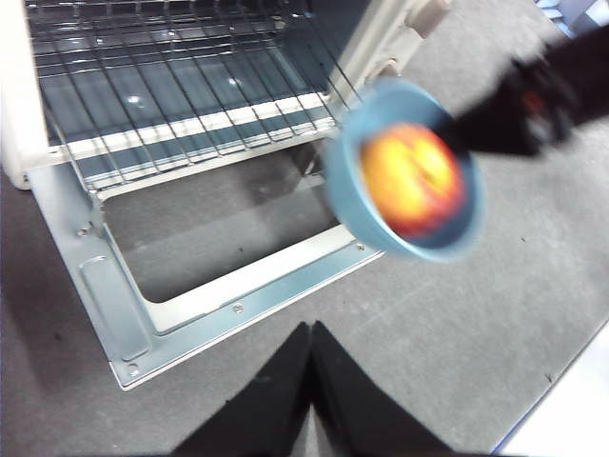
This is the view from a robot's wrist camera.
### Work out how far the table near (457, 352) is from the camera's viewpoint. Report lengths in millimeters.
410

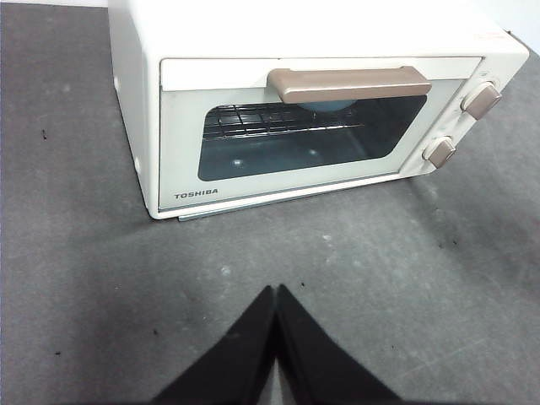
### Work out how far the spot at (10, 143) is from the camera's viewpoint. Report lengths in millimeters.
414

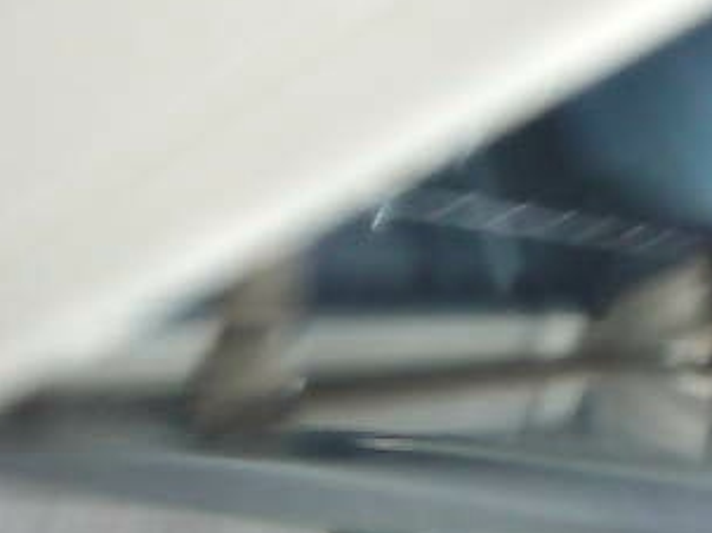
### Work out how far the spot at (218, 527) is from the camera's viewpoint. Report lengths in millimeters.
266

